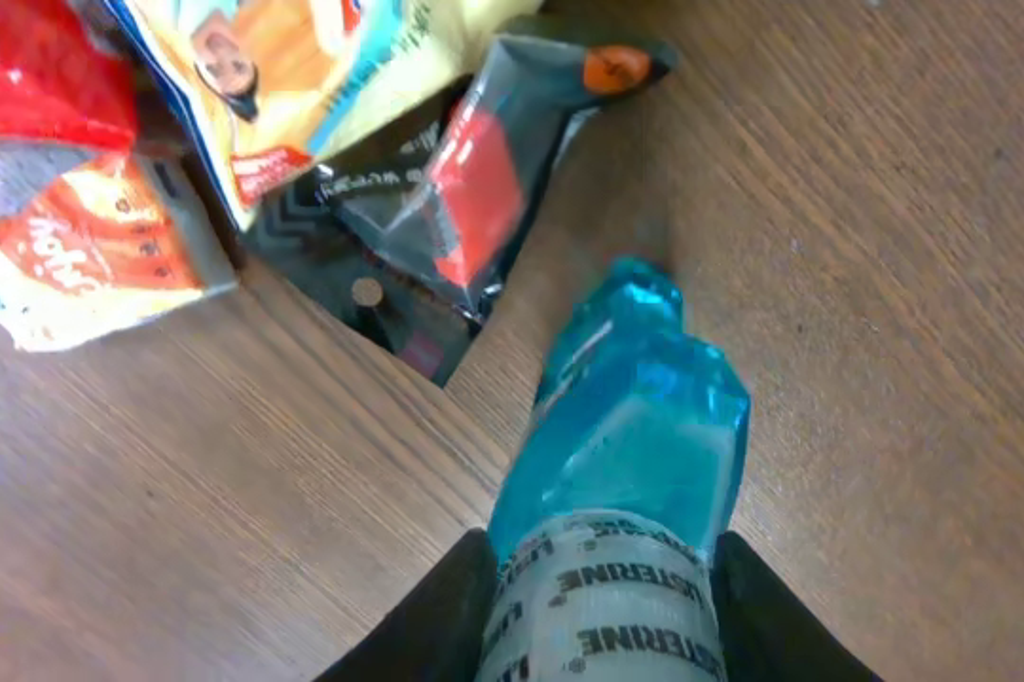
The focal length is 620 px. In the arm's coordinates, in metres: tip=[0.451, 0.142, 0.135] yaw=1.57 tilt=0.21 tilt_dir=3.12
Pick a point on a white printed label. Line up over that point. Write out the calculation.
White printed label: at (607, 610)
Spot straight below the gripper: (596, 564)
Gap right in the image ≈ 0.001 m
Gap up in the image ≈ 0.006 m (as if seen from straight overhead; perspective puts the point's pixel below the landing spot)
Image right, in the arm's axes = (cos(yaw), sin(yaw)) = (cos(1.57), sin(1.57)) = (0.001, 1.000)
Image up, in the arm's axes = (-sin(yaw), cos(yaw)) = (-1.000, 0.001)
Move = gap right × image right + gap up × image up = 0.001 × (0.001, 1.000) + 0.006 × (-1.000, 0.001) = (-0.006, 0.001) m
Target = tip + move = (0.451, 0.142) + (-0.006, 0.001) = (0.445, 0.143) m
Length of the move = √((-0.006)² + 0.001²) = 0.006 m
Lined up before moving (within 0.02 m)? 0.006 < 0.02, so yes
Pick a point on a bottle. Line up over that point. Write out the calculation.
Bottle: at (632, 427)
Spot straight below the gripper: (596, 564)
Gap right in the image ≈ 0.006 m
Gap up in the image ≈ 0.014 m
Image right, in the arm's axes = (cos(yaw), sin(yaw)) = (cos(1.57), sin(1.57)) = (0.001, 1.000)
Image up, in the arm's axes = (-sin(yaw), cos(yaw)) = (-1.000, 0.001)
Move = gap right × image right + gap up × image up = 0.006 × (0.001, 1.000) + 0.014 × (-1.000, 0.001) = (-0.014, 0.006) m
Target = tip + move = (0.451, 0.142) + (-0.014, 0.006) = (0.437, 0.148) m
Length of the move = √((-0.014)² + 0.006²) = 0.015 m
Lined up before moving (within 0.02 m)? 0.015 < 0.02, so yes
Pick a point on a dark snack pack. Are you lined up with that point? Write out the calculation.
Dark snack pack: at (471, 190)
Spot straight below the gripper: (596, 564)
Gap right in the image ≈ -0.039 m
Gap up in the image ≈ 0.058 m
Image right, in the arm's axes = (cos(yaw), sin(yaw)) = (cos(1.57), sin(1.57)) = (0.001, 1.000)
Image up, in the arm's axes = (-sin(yaw), cos(yaw)) = (-1.000, 0.001)
Move = gap right × image right + gap up × image up = -0.039 × (0.001, 1.000) + 0.058 × (-1.000, 0.001) = (-0.058, -0.039) m
Target = tip + move = (0.451, 0.142) + (-0.058, -0.039) = (0.393, 0.103) m
Length of the move = √((-0.058)² + (-0.039)²) = 0.070 m
Lined up (within 0.02 m)? 0.070 ≥ 0.02, so no
